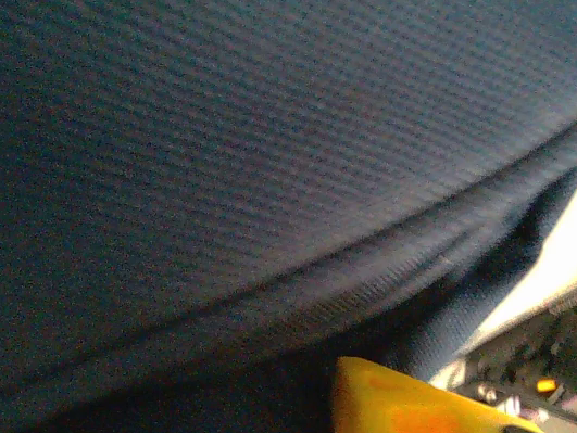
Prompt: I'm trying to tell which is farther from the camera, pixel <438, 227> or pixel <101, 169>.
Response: pixel <438, 227>

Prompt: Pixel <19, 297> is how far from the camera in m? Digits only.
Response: 0.066

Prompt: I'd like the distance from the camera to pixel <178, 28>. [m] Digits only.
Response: 0.061

